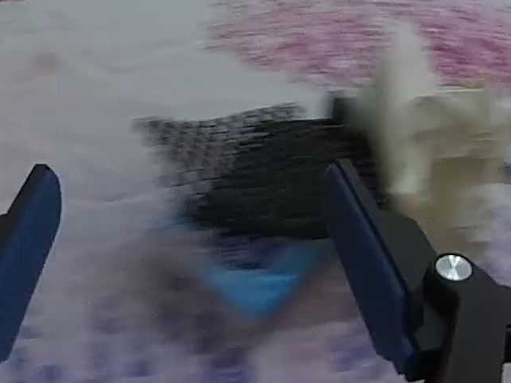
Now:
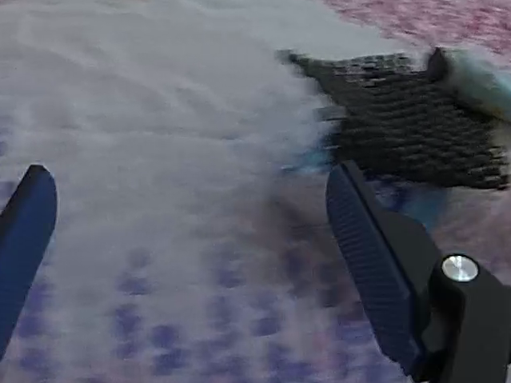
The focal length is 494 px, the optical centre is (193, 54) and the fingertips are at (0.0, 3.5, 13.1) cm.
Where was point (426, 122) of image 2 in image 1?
[297, 174]
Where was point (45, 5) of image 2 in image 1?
out of view
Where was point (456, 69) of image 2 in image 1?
[360, 107]
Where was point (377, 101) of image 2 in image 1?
[246, 159]
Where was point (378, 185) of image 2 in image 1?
[245, 242]
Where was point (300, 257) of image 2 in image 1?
[174, 308]
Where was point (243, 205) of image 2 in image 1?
[123, 260]
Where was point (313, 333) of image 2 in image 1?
[184, 376]
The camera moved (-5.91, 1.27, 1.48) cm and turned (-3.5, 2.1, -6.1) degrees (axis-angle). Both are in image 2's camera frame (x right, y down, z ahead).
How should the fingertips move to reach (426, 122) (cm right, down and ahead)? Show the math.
In image 1: (297, 174)
Lens distortion: too large to triangulate
Depth by eye ~ 17.0 cm
Right of the camera ~ 8.8 cm
Down from the camera ~ 2.6 cm
From the fingertips = (right, down, depth) - fingertips = (8.8, 2.6, 17.0) - (0.0, 3.5, 13.1) = (8.8, -0.9, 3.9) cm
Would closing now pinch that exact spot? no
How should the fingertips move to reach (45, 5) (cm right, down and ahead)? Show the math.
In image 1: out of view, so can't triangulate
Depth by eye ~ 22.4 cm
Right of the camera ~ -7.0 cm
Down from the camera ~ -2.3 cm
From the fingertips = (right, down, depth) - fingertips = (-7.0, -2.3, 22.4) - (0.0, 3.5, 13.1) = (-7.0, -5.8, 9.3) cm
Would closing now pinch that exact spot? no
